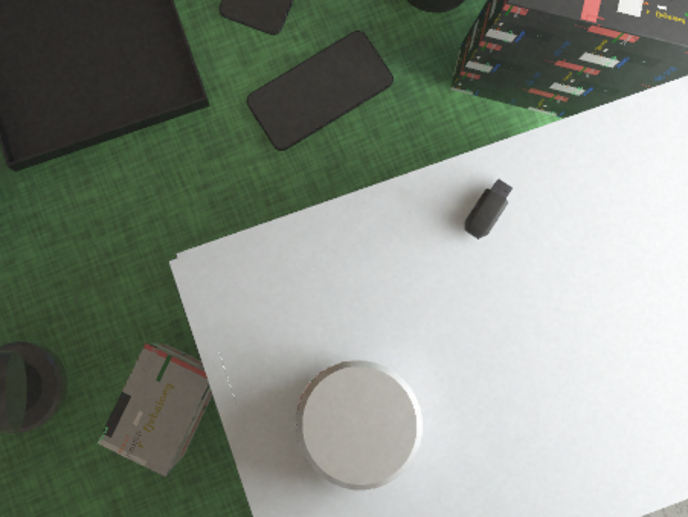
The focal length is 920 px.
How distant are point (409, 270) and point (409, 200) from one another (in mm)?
52

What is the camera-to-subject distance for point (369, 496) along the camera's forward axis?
0.660 meters

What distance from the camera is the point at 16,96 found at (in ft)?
3.276

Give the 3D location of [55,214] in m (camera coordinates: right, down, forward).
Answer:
(-0.317, -0.048, 0.992)

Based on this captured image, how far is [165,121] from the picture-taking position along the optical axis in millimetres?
1010

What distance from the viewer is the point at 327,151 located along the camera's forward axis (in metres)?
1.020

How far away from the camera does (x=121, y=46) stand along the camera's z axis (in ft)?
3.321

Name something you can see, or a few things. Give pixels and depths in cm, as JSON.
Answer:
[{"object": "can", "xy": [359, 424], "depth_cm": 63.0}, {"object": "box", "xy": [594, 34], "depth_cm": 79.8}]

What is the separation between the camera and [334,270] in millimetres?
674

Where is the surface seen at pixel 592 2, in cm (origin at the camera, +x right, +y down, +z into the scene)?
(20.9, -21.6, 77.8)

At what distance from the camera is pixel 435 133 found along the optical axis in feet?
3.381

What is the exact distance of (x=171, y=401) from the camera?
82.1 cm
